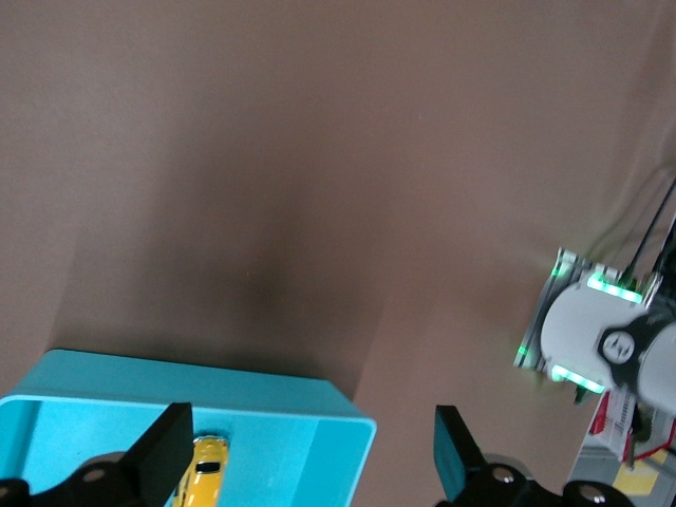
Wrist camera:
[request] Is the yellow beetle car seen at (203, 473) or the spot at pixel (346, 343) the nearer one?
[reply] yellow beetle car seen at (203, 473)
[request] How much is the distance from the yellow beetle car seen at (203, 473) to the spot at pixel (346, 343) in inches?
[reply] 8.3
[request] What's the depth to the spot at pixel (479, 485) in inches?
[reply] 4.0
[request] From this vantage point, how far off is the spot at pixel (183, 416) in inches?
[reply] 5.6
